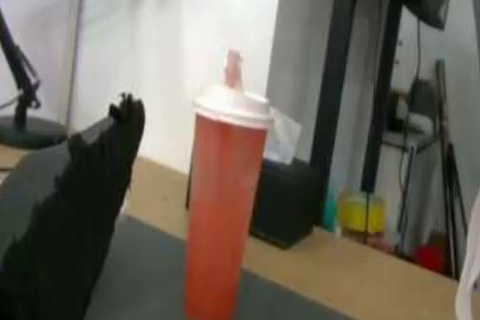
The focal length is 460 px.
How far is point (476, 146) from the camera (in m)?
2.73
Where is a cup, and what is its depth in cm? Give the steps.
Location: (231, 118)
Edges: (190, 205), (253, 209)
Span in the image = √((253 - 190)² + (209 - 205)²) = 63 px
True span ≈ 6.6 cm
Distance from the camera = focal length × true span / span in the image = 460 × 6.6 / 63 = 48.2 cm
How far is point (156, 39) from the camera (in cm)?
105.8
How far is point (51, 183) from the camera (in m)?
0.09
